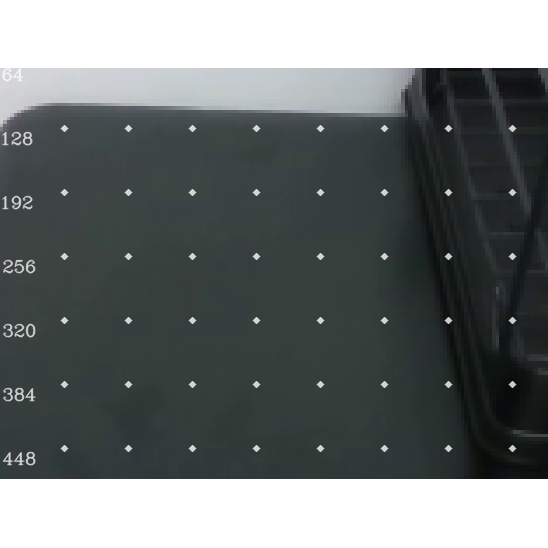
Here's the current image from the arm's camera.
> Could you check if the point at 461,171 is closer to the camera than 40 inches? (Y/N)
Y
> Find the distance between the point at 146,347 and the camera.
The point at 146,347 has a depth from the camera of 20.2 inches.
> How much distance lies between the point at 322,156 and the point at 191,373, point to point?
A straight line from the point at 322,156 to the point at 191,373 would be 7.5 inches long.
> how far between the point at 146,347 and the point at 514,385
The direct distance between the point at 146,347 and the point at 514,385 works out to 6.0 inches.
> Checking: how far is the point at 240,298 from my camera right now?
From the lens, the point at 240,298 is about 21.6 inches away.
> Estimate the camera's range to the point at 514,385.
Judging by eye, the point at 514,385 is 18.3 inches from the camera.
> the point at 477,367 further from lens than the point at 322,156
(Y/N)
N
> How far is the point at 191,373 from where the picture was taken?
The depth of the point at 191,373 is 19.8 inches.
